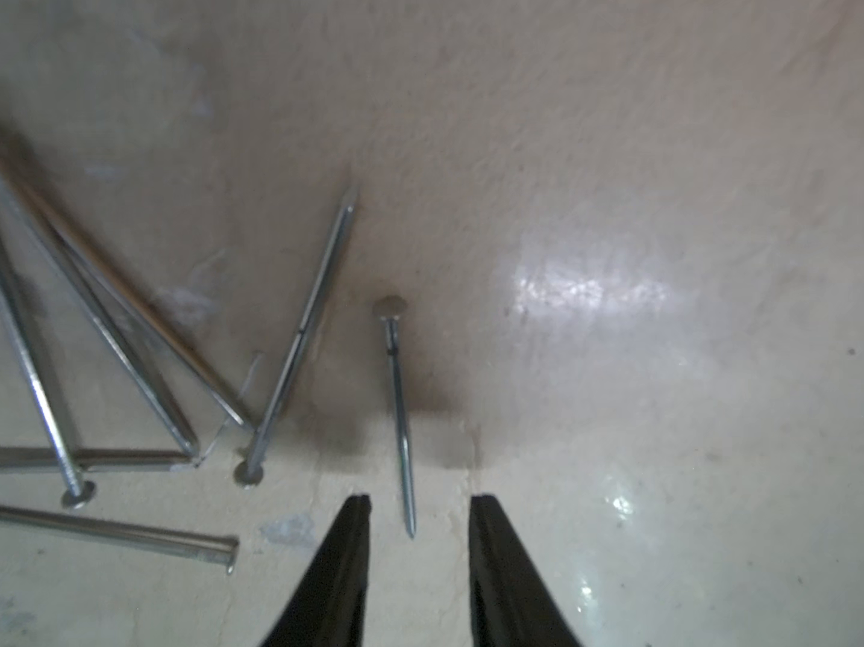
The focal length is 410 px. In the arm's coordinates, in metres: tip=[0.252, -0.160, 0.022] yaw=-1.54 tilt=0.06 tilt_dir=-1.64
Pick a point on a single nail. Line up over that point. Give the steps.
Single nail: pixel (397, 412)
Where the gripper would land: (425, 476)
Offset right in the image ≈ -0.006 m
Offset up in the image ≈ 0.021 m
Image right, in the arm's axes = (cos(yaw), sin(yaw)) = (cos(-1.54), sin(-1.54)) = (0.031, -1.000)
Image up, in the arm's axes = (-sin(yaw), cos(yaw)) = (1.000, 0.031)
Move = offset right × image right + offset up × image up = -0.006 × (0.031, -1.000) + 0.021 × (1.000, 0.031) = (0.021, 0.007) m
New position = tip + move = (0.252, -0.160) + (0.021, 0.007) = (0.273, -0.153) m
Distance to move = √(0.021² + 0.007²) = 0.022 m
Already lined up (within 0.02 m)? 0.022 ≥ 0.02, so no
